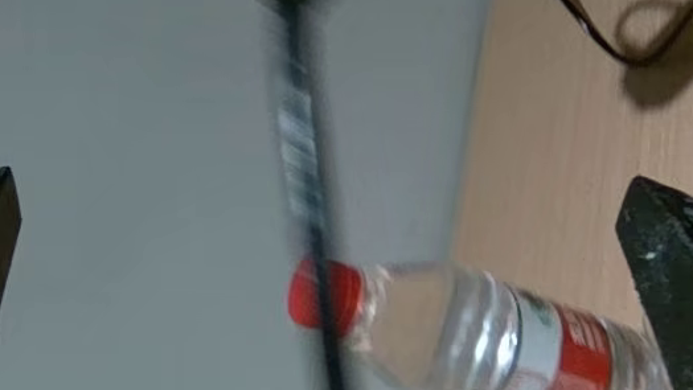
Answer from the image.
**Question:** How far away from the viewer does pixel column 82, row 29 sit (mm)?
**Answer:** That's 545mm.

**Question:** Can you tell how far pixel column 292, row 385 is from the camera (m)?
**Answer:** Roughly 0.577m from the viewpoint.

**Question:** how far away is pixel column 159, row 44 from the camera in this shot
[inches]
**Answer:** Approximately 22.5in.

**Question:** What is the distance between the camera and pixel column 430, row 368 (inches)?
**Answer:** 14.9in.

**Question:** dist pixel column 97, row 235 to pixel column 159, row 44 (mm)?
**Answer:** ~139mm

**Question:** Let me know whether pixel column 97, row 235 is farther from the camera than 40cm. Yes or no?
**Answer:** Yes.

